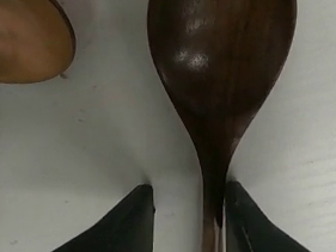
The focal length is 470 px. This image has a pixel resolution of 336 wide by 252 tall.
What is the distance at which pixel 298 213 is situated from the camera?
153 mm

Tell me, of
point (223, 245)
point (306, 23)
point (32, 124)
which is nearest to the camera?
point (306, 23)

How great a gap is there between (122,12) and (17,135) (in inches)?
2.00

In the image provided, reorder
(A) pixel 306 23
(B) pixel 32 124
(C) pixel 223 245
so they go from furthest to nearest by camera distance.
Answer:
(C) pixel 223 245
(B) pixel 32 124
(A) pixel 306 23

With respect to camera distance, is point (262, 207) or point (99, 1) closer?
point (99, 1)

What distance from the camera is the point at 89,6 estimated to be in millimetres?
114

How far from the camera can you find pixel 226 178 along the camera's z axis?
5.73 inches

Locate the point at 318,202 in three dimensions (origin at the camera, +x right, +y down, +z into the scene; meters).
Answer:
(0.049, 0.025, 0.150)

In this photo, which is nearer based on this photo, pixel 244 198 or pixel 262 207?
pixel 244 198

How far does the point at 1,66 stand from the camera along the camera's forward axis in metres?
0.114

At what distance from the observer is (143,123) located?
13.5cm

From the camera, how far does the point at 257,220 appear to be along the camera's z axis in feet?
0.345

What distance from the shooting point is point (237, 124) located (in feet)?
0.392

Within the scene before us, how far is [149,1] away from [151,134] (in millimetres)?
44

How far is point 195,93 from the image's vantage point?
0.369 ft

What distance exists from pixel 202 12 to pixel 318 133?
5.6 centimetres

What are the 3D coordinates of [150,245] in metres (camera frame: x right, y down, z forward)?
(-0.005, 0.035, 0.139)

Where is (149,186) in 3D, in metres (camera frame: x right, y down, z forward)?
(-0.005, 0.018, 0.141)

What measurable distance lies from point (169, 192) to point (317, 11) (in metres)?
0.072

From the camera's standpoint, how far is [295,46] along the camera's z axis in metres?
0.117

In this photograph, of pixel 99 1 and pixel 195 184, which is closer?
pixel 99 1

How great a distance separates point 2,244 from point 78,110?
0.068 meters

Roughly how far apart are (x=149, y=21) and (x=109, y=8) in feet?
0.043
